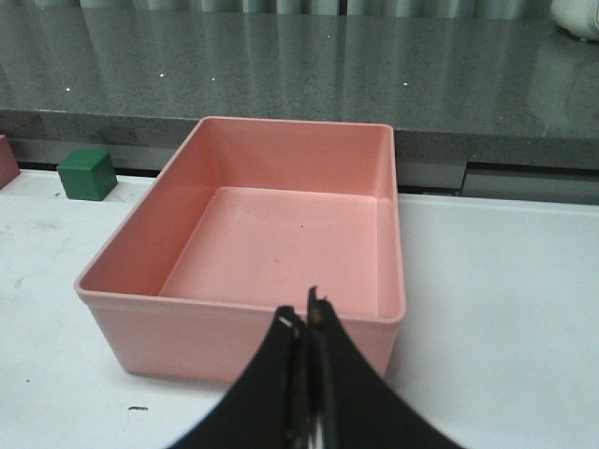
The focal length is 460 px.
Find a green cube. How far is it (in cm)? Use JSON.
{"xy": [88, 178], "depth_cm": 58.9}
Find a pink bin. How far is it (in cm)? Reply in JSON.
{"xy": [265, 210], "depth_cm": 58.1}
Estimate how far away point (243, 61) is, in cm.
79.4
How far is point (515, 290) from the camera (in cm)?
46.8
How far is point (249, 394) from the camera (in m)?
0.076
